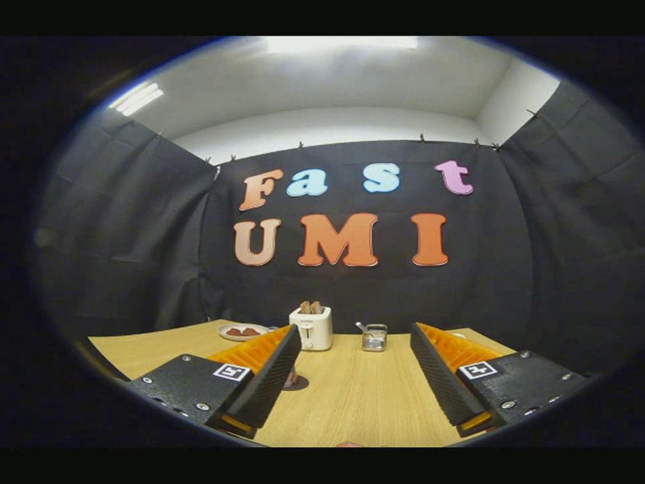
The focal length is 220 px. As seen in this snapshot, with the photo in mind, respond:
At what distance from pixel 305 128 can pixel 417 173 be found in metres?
1.083

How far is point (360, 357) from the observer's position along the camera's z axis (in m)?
0.617

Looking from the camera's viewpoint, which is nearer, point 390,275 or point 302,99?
point 390,275

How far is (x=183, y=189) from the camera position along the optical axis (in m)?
1.054

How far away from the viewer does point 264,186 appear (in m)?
1.203

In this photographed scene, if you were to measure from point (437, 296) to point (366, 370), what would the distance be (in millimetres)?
552

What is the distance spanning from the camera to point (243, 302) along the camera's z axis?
109.3 centimetres

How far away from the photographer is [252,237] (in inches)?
45.37

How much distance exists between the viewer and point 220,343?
70.7 centimetres

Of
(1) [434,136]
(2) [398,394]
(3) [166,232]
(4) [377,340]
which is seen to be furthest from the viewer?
(1) [434,136]

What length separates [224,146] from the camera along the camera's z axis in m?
1.623

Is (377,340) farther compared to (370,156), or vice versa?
(370,156)

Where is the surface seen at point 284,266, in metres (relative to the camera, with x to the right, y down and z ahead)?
(-0.190, 0.137, 1.074)

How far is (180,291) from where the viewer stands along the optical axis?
927 mm

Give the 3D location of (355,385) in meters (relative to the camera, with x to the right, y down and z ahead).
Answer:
(0.066, 0.399, 0.422)

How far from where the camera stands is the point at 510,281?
2.528 ft

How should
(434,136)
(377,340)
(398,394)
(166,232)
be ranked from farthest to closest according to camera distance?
(434,136)
(166,232)
(377,340)
(398,394)

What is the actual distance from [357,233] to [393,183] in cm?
35.2

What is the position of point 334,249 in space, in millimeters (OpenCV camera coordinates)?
(54, 38, 1029)

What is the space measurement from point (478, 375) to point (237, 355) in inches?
4.37

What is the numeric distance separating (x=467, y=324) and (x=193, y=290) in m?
1.393

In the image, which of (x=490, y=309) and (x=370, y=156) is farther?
(x=370, y=156)

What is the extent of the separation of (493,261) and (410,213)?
50.2 cm
